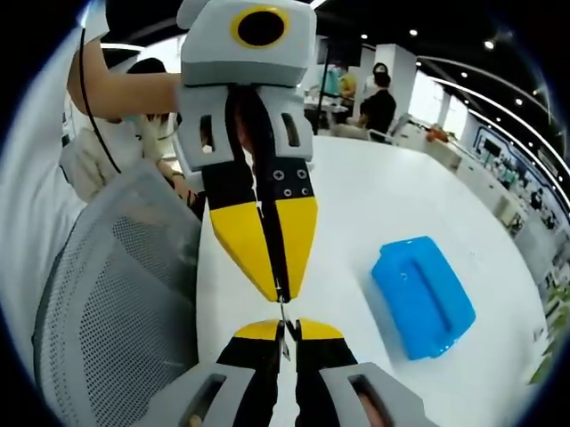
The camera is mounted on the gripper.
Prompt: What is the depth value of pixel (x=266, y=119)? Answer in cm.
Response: 9.3cm

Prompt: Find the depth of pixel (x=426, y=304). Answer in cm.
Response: 21.4cm

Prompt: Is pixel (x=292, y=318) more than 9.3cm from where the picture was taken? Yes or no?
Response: yes

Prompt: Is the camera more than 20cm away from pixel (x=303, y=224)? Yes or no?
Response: no

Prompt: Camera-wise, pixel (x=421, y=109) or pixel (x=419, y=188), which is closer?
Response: pixel (x=419, y=188)

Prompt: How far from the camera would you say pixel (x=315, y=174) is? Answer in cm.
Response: 45.8cm

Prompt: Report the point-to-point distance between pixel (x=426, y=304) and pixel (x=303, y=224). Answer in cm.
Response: 27.0cm

